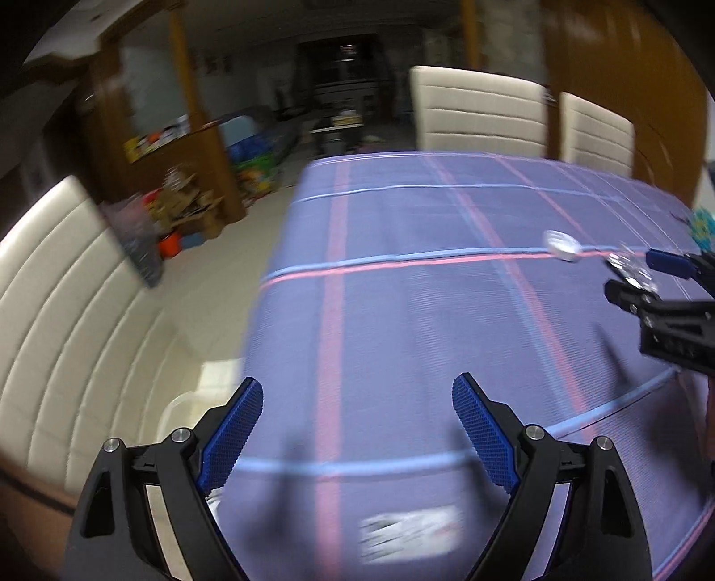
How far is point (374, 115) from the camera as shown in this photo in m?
4.791

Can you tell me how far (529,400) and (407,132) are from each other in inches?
180.71

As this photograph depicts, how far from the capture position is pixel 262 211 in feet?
7.082

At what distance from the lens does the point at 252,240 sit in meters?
1.832

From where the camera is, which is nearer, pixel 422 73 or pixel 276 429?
pixel 276 429

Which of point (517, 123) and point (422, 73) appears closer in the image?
point (422, 73)

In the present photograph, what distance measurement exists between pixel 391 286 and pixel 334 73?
6.196m

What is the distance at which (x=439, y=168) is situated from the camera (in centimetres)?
40.9

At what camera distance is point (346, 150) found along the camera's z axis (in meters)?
2.905

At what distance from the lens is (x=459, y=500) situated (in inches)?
4.22

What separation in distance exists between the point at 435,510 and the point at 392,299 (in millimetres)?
151

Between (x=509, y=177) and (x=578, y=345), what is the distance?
1.121ft

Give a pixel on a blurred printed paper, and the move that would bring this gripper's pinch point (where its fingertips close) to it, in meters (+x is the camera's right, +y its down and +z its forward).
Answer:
(411, 533), offset (0.027, 0.079, -0.032)

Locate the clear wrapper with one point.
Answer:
(632, 270)

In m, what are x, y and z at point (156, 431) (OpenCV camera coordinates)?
(-0.365, 0.231, 0.358)

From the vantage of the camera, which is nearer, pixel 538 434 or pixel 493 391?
pixel 538 434

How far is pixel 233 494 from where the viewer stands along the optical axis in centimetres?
12.0

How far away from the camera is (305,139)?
381.3 centimetres

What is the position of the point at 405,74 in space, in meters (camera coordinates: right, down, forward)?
(0.939, -4.491, 3.941)
